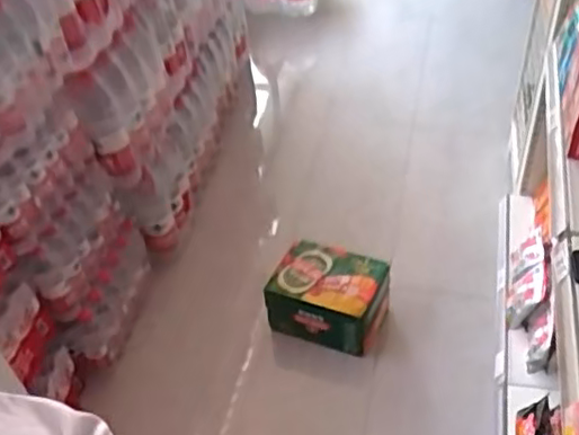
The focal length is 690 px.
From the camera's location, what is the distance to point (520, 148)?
6.460 ft

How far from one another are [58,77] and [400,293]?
3.434 ft

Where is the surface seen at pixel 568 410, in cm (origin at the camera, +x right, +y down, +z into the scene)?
(41.9, 29.0, 96.2)

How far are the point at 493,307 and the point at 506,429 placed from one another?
0.387m

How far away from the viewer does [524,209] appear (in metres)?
1.941

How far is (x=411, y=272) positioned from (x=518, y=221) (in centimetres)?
35.7

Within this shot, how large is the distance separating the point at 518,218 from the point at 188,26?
42.96 inches

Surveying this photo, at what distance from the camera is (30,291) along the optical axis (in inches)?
61.13

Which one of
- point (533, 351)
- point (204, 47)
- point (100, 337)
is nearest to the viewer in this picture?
point (533, 351)

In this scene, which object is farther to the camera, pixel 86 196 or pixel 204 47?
pixel 204 47

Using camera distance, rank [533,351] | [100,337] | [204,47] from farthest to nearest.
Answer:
1. [204,47]
2. [100,337]
3. [533,351]

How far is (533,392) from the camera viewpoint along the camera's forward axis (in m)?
1.451

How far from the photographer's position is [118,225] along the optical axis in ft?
5.950

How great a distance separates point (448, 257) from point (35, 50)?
119.2 centimetres

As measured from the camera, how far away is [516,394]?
1.498m

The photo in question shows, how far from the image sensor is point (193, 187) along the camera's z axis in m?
2.136

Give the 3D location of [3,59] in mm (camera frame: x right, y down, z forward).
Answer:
(-492, -268, 1368)

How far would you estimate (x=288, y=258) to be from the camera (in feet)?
6.010

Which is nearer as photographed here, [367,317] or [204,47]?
[367,317]

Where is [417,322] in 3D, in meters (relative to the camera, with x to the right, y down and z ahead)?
(0.371, 0.306, 1.943)

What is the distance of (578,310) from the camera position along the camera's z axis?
1.073 meters

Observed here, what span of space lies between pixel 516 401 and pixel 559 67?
0.764m
